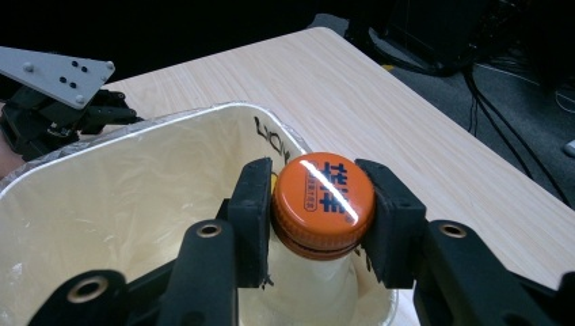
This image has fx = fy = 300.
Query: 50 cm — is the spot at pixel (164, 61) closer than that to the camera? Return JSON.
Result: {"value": false}
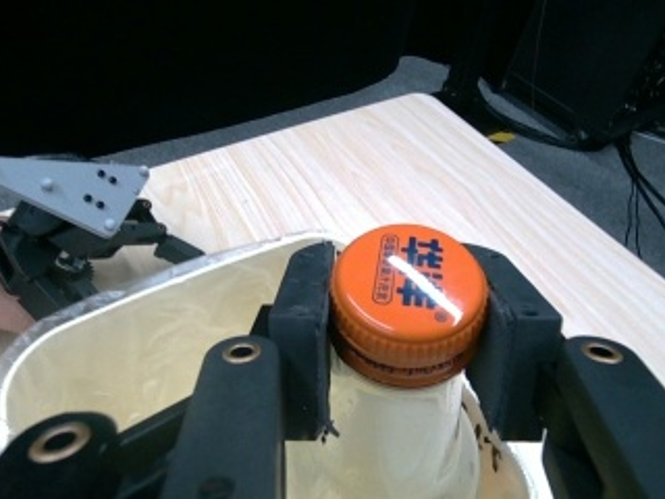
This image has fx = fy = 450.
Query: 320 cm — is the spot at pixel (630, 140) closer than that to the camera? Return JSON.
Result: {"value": true}
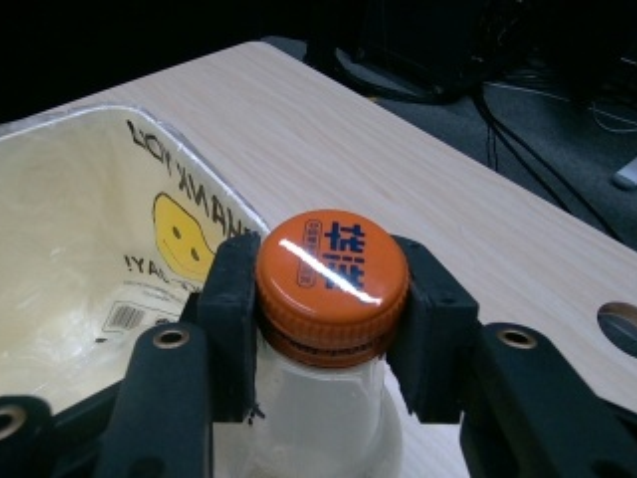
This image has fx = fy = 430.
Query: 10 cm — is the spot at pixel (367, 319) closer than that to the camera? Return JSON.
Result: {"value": true}
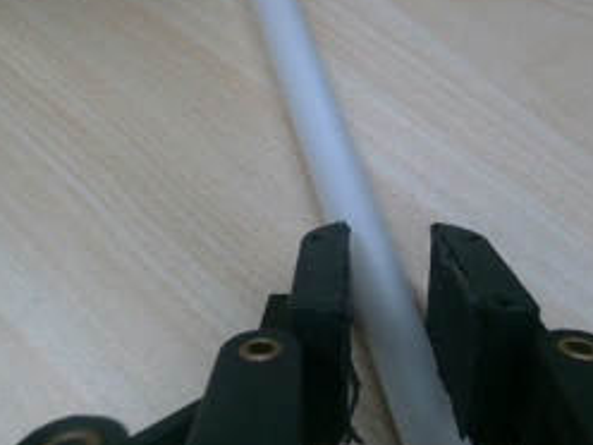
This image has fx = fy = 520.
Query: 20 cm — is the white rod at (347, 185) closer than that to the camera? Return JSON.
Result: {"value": true}
